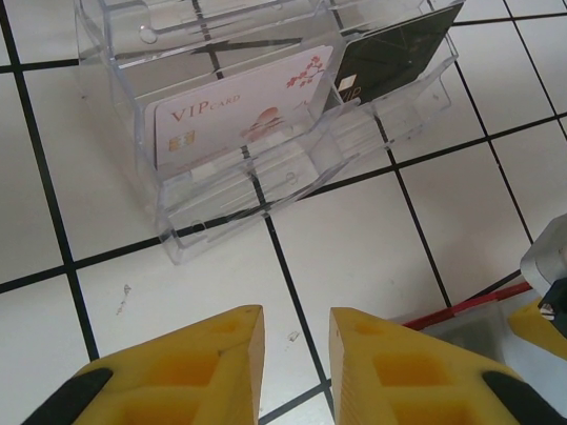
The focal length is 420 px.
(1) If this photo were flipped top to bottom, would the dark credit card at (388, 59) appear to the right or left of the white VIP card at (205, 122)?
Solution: right
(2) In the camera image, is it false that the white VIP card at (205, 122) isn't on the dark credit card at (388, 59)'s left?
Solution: yes
